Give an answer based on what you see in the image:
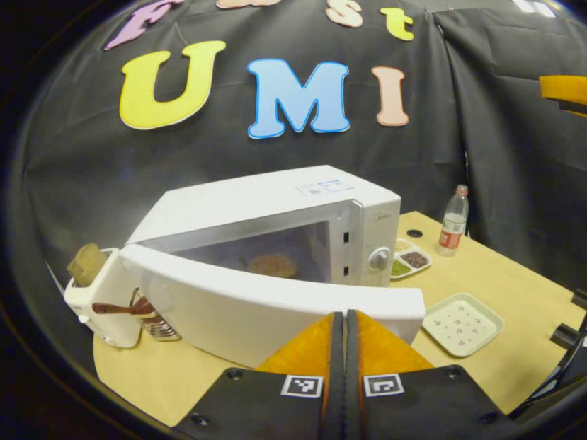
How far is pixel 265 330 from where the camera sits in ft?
0.60

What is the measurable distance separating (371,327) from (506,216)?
3.227ft

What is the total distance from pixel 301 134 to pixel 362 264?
53.9cm

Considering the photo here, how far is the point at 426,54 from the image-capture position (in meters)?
0.63

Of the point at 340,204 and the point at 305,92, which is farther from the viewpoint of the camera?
the point at 305,92

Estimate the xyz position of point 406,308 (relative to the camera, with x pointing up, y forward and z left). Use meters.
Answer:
(-0.071, 0.131, -0.074)

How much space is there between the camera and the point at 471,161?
712mm

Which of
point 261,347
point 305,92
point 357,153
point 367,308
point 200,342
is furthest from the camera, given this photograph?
point 357,153

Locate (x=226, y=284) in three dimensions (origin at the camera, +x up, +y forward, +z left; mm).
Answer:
(-60, 177, 58)

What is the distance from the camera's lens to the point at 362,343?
3.71 inches

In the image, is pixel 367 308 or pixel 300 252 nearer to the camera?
pixel 367 308

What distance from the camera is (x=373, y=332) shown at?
0.339 ft

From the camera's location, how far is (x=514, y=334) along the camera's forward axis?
0.23 meters

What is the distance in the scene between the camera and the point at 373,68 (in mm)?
640

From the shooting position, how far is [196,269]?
7.87 inches

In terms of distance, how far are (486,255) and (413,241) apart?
0.25 meters

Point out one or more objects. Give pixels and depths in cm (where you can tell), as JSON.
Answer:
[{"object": "bottle", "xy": [454, 218], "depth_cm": 47.6}, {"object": "round crumbed bun", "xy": [272, 266], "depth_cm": 48.7}, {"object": "pale speckled plate", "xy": [461, 321], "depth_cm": 32.7}, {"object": "white microwave", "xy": [273, 197], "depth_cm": 36.8}, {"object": "wooden table", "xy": [514, 286], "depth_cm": 34.7}, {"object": "spoon", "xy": [122, 309]}]

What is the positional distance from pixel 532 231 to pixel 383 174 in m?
0.72
